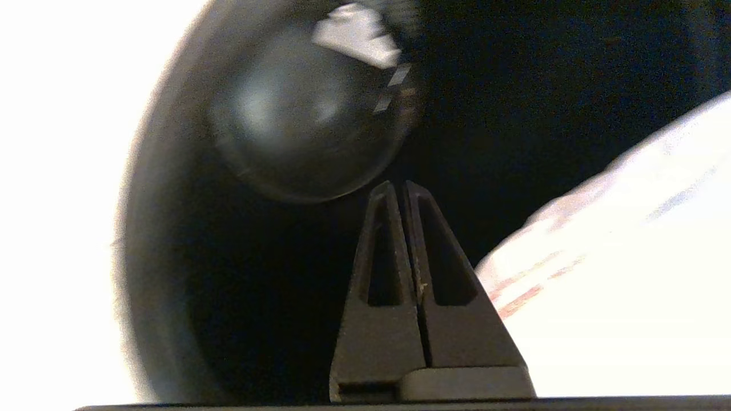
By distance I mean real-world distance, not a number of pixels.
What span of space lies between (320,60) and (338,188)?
0.406ft

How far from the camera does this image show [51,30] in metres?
0.298

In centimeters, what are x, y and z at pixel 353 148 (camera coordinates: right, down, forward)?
(-1.3, -6.2, 38.3)

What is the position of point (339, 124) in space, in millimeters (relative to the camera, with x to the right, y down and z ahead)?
(-28, -86, 380)

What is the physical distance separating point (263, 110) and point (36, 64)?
0.583ft

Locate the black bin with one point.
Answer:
(172,256)

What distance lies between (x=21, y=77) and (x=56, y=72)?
2.4 centimetres

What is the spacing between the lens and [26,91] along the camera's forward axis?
30.5 cm

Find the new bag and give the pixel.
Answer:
(617, 273)

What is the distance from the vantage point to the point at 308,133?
37.3 centimetres

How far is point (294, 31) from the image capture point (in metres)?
0.342

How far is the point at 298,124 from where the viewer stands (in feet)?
1.215

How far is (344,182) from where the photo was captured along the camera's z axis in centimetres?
37.9

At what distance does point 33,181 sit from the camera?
32.2cm

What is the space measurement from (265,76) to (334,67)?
2.60 inches

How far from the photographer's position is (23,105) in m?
0.308
